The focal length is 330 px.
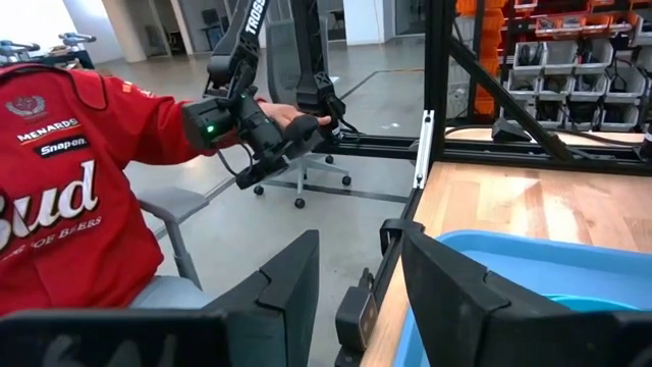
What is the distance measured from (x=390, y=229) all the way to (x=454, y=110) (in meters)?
2.322

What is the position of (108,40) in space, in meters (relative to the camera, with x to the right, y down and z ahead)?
(-3.768, -2.480, 5.535)

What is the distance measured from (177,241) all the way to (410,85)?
11.983 ft

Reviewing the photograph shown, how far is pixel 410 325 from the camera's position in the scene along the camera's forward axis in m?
0.332

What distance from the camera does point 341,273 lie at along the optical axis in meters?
1.547

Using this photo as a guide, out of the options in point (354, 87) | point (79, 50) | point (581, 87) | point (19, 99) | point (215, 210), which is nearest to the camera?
point (19, 99)

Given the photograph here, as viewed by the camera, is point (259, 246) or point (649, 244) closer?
point (649, 244)

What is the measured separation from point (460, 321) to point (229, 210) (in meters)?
2.193

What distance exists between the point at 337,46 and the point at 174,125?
20.398ft

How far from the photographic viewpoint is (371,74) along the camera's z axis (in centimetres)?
451.0

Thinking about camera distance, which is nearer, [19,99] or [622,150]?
[19,99]

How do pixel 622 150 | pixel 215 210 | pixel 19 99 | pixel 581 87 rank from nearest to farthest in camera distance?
pixel 19 99, pixel 622 150, pixel 581 87, pixel 215 210

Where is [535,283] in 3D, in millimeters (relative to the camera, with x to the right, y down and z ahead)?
(242, 116, 378)

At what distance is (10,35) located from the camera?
4633mm

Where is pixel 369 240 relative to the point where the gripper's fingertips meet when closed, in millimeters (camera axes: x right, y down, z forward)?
(205, 271, 1612)

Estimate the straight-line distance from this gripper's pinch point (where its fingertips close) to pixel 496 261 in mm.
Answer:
377

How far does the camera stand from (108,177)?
0.569 metres

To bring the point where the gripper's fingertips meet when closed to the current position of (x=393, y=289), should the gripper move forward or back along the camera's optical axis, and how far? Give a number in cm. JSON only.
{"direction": "forward", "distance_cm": 29.2}

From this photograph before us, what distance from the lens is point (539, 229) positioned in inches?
17.96

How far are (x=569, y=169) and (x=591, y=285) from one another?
10.90 inches

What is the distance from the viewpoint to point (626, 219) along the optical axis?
0.448m

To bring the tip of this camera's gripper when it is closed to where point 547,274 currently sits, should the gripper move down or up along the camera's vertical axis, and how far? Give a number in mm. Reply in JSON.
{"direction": "down", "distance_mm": 89}

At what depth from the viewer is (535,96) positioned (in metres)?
1.835

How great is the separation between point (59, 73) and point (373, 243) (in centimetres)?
144.1

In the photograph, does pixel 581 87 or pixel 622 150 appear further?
pixel 581 87

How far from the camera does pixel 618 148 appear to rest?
1.894 ft

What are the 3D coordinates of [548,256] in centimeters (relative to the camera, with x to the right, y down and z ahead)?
(27.4, 8.9, 40.2)
